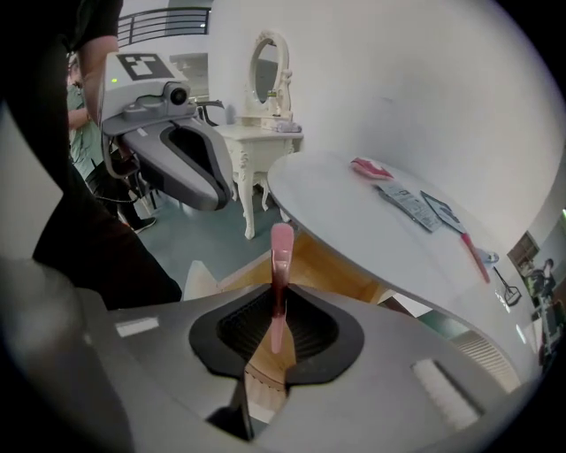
How far is the white dressing table located at 256,133 away from pixel 350,144?

The distance from the white dressing table located at 256,133 to pixel 350,144 is 528 mm.

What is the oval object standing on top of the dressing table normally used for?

Looking at your reflection

Quick one: pixel 355,193 or the white dressing table located at 256,133, which is farther out from the camera?

Depth comparison of the white dressing table located at 256,133 and pixel 355,193: the farther is the white dressing table located at 256,133.

I'd like the distance from the camera to pixel 307,263.

Seen from the camera, pixel 307,263 lies at a depth of 372 mm.

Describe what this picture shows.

A gripper holds a slim pink object beside a white table with a few items on it, while another gripper device, a person in dark clothes and a white dressing table with a mirror are seen beyond.

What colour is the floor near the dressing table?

Grey-green

